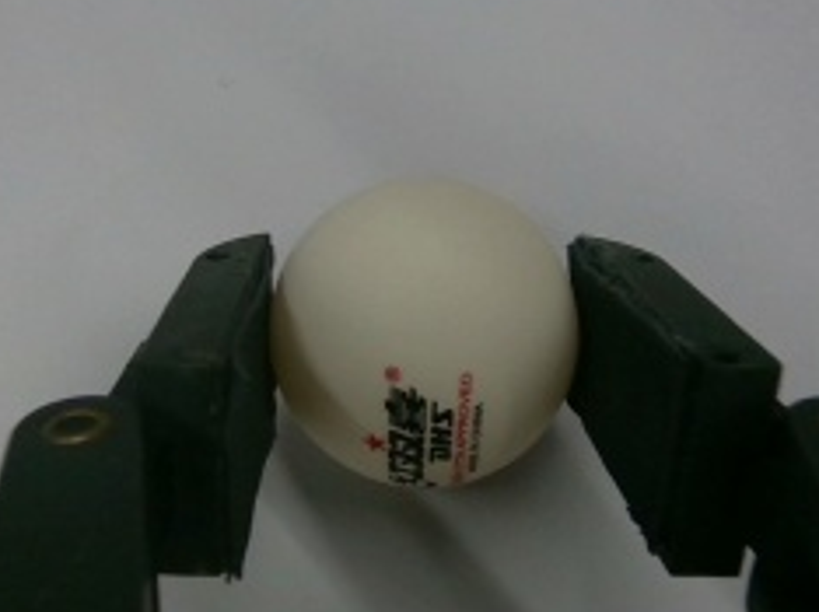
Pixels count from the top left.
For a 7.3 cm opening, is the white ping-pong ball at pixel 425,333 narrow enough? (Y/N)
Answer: Y
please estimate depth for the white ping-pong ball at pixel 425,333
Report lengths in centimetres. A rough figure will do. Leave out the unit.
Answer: 8
